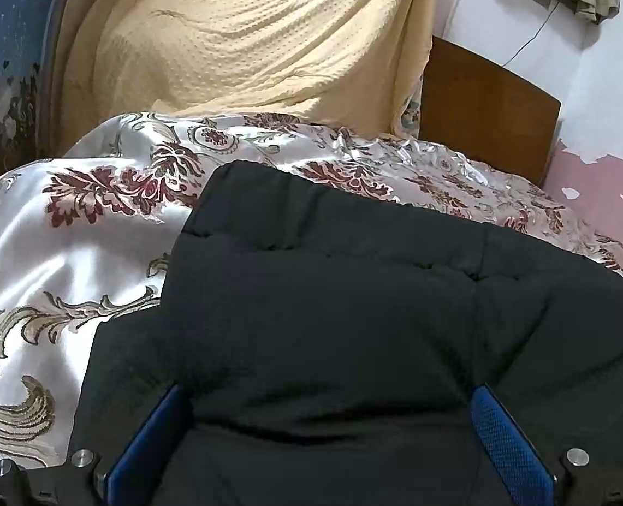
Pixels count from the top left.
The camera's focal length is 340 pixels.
The spot at 181,445 and the spot at 193,161: which of them is farther from the lens? -> For the spot at 181,445 versus the spot at 193,161, the deeper object is the spot at 193,161.
Guess how far the dark brown wooden headboard @ 488,113 is from the lens. In inches, please. -> The camera is separated from the dark brown wooden headboard @ 488,113 by 48.3 inches.
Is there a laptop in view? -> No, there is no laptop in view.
What distance is the spot at 414,93 from the camera at (inches)? -> The depth of the spot at 414,93 is 46.8 inches.
Order the cream dotted-texture blanket @ 254,19 and the spot at 189,167 by distance to the camera: which is closest? -> Comparing the cream dotted-texture blanket @ 254,19 with the spot at 189,167, the nearer to the camera is the spot at 189,167.
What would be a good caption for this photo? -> A gripper is positioned over a piece of padded fabric on shiny, patterned bedding.
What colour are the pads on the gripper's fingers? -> The pads on the gripper's fingers are blue.
